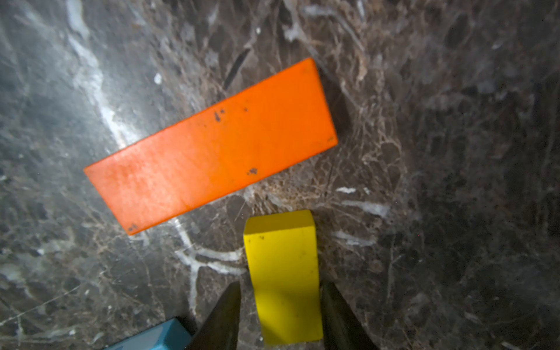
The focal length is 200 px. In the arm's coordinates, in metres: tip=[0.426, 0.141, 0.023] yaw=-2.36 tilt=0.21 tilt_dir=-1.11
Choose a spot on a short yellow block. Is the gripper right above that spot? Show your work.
Short yellow block: at (283, 272)
Where the gripper would land: (278, 291)
Gap right in the picture ≈ 0.001 m
Gap up in the picture ≈ 0.016 m
Picture right, in the arm's axes = (cos(yaw), sin(yaw)) = (cos(-2.36), sin(-2.36)) = (-0.710, -0.704)
Picture up, in the arm's axes = (-sin(yaw), cos(yaw)) = (0.704, -0.710)
Move = gap right × picture right + gap up × picture up = 0.001 × (-0.710, -0.704) + 0.016 × (0.704, -0.710) = (0.011, -0.012) m
Target = tip + move = (0.426, 0.141) + (0.011, -0.012) = (0.437, 0.129) m
Distance to move = √(0.011² + (-0.012)²) = 0.016 m
Lined up (within 0.02 m)? 0.016 < 0.02, so yes
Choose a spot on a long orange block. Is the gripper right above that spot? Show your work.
Long orange block: at (212, 144)
Where the gripper would land: (278, 291)
Gap right in the picture ≈ -0.025 m
Gap up in the picture ≈ 0.067 m
Picture right, in the arm's axes = (cos(yaw), sin(yaw)) = (cos(-2.36), sin(-2.36)) = (-0.710, -0.704)
Picture up, in the arm's axes = (-sin(yaw), cos(yaw)) = (0.704, -0.710)
Move = gap right × picture right + gap up × picture up = -0.025 × (-0.710, -0.704) + 0.067 × (0.704, -0.710) = (0.065, -0.030) m
Target = tip + move = (0.426, 0.141) + (0.065, -0.030) = (0.491, 0.111) m
Distance to move = √(0.065² + (-0.030)²) = 0.072 m
Lined up (within 0.02 m)? 0.072 ≥ 0.02, so no
